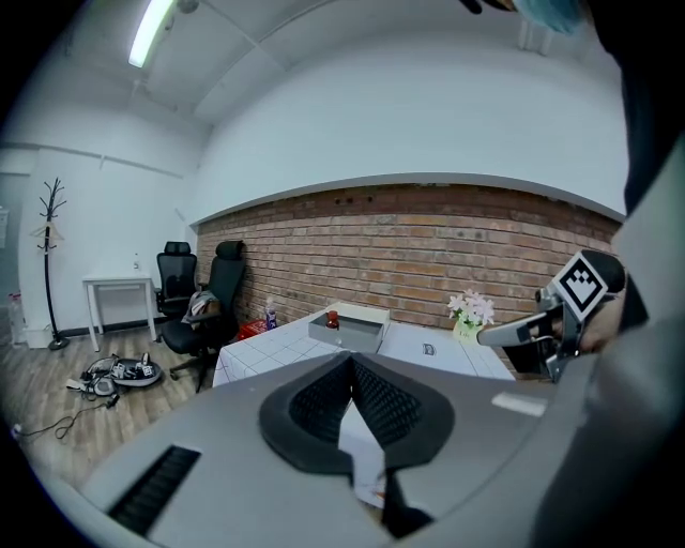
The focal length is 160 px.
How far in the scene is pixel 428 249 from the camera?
69.8 centimetres

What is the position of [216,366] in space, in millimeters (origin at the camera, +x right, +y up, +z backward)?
(-381, -280, -367)

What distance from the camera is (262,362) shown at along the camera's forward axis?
1.190 feet

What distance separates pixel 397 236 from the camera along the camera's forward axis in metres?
0.76

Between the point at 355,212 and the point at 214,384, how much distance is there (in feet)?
3.10

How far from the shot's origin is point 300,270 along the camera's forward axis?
1007mm

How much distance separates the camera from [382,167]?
0.64m

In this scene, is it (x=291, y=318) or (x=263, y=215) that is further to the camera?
(x=263, y=215)

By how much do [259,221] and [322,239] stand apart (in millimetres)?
652

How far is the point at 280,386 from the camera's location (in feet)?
0.20

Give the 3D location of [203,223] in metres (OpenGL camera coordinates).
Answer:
(-1.932, 0.685, -1.758)

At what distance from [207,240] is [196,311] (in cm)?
120.6

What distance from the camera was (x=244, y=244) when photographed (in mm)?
1281

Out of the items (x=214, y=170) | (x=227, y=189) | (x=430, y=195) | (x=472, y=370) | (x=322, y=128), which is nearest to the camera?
(x=472, y=370)

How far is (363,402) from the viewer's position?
0.09 metres

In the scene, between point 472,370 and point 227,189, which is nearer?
point 472,370

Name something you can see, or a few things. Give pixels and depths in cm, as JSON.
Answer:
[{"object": "box", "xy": [352, 328], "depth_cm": 62.0}]

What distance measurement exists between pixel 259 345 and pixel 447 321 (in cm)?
77.4
